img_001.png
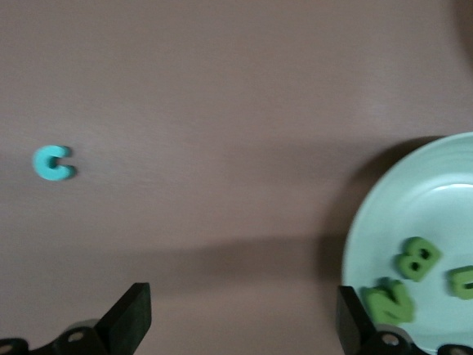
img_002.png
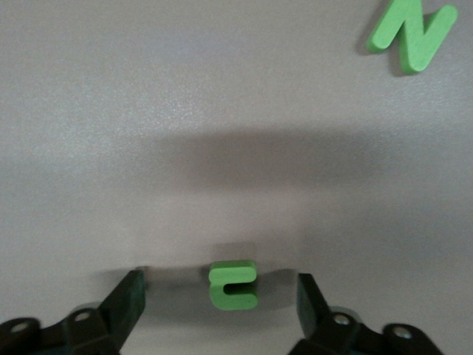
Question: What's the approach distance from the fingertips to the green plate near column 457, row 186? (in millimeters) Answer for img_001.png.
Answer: 82

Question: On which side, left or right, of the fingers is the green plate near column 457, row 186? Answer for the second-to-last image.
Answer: right

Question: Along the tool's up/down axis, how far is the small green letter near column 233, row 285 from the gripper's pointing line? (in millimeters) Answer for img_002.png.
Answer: 8 up

